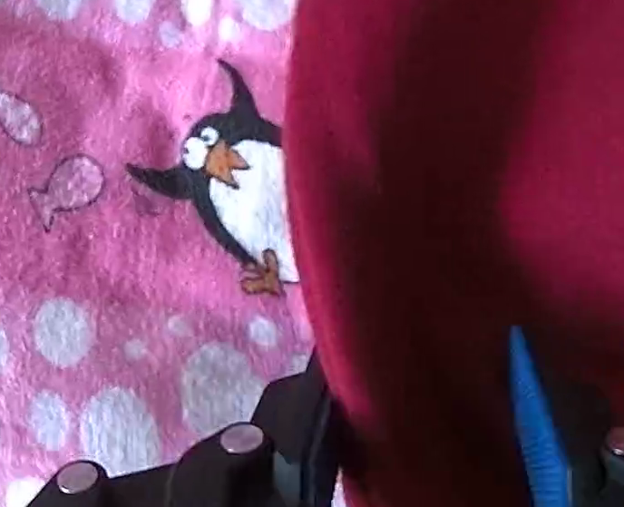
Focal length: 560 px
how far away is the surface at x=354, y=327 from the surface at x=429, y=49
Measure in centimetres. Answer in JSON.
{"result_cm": 7.2}
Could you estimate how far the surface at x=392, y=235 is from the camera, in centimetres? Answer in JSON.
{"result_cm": 11.7}
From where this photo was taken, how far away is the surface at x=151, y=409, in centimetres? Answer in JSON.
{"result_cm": 12.0}
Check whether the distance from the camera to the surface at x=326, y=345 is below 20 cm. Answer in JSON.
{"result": true}
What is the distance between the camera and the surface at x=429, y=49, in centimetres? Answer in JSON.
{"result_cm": 12.8}
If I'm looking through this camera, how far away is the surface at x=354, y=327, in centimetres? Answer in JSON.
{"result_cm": 10.1}
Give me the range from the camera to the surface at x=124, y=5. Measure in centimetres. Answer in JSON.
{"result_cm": 14.0}
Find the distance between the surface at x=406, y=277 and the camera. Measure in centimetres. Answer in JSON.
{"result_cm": 11.9}
